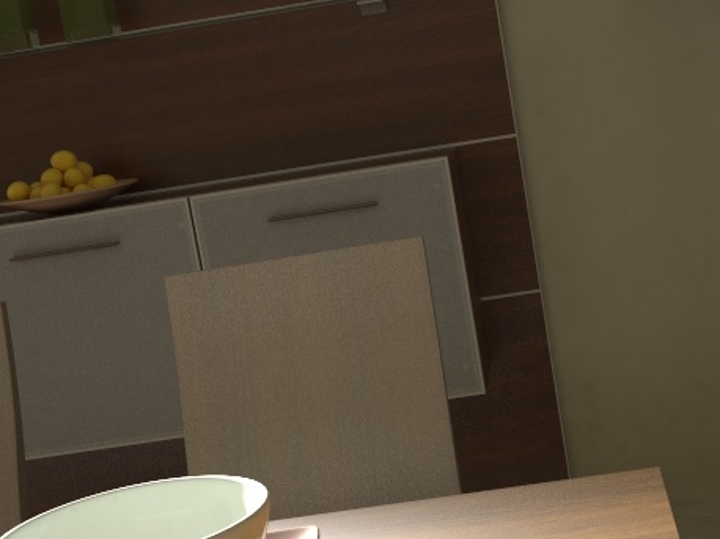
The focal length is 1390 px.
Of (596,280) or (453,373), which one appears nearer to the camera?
(453,373)

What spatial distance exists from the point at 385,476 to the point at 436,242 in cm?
145

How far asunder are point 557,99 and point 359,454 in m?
1.89

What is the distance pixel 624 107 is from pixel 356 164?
70cm

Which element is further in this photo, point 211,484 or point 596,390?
point 596,390

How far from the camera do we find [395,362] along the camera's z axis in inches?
73.5

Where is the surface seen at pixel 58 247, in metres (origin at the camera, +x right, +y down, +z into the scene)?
(-0.70, -0.05, 3.36)

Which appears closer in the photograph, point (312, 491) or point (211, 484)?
point (211, 484)

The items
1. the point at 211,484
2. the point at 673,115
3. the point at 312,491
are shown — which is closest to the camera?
the point at 211,484

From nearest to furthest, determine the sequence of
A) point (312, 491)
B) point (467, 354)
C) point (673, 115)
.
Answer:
1. point (312, 491)
2. point (467, 354)
3. point (673, 115)

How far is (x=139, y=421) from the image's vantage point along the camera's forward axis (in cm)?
340

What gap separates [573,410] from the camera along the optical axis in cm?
365

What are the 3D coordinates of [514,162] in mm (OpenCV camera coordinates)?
(394, -272, 3530)

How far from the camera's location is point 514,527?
133cm

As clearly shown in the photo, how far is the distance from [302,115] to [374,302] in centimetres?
176

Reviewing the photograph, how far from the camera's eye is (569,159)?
3550 mm

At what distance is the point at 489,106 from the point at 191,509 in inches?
93.1

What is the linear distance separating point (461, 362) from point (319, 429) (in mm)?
1445

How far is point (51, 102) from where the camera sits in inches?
144

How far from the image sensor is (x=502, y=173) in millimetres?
3537

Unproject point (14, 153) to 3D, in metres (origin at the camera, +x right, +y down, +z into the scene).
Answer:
(-0.88, -0.30, 3.69)

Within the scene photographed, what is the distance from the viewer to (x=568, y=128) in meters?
3.54

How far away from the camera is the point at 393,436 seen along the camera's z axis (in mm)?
1844
